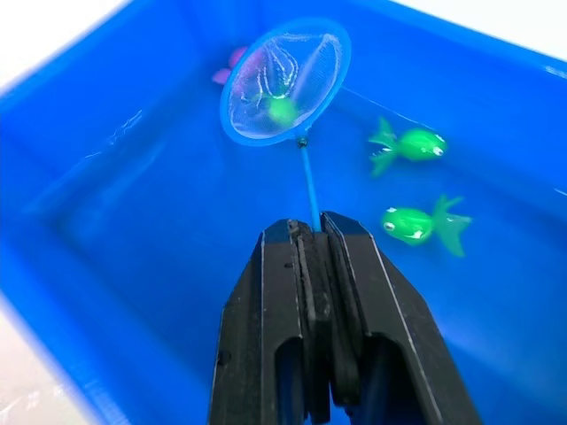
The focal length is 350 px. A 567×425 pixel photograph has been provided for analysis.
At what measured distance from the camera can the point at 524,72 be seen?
150 millimetres

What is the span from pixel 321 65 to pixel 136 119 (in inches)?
4.96

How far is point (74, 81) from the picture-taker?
0.187 m

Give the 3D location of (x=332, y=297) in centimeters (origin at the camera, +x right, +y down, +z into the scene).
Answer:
(0.9, 1.6, 6.5)

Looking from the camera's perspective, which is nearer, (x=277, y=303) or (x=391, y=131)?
(x=277, y=303)

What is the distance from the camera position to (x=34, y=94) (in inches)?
6.86

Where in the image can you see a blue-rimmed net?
(285, 81)

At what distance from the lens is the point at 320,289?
0.216 ft

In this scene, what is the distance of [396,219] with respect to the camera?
169 mm

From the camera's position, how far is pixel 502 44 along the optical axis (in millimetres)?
152

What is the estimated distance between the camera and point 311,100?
0.171 metres

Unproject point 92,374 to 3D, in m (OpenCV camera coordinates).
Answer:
(-0.061, 0.053, 0.109)

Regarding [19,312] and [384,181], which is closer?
[19,312]

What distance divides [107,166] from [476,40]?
0.694 ft

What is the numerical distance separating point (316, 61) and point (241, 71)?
0.144ft

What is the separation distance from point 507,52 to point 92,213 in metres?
0.230

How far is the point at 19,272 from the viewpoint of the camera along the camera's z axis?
0.432 feet

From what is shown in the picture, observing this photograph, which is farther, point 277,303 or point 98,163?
point 98,163
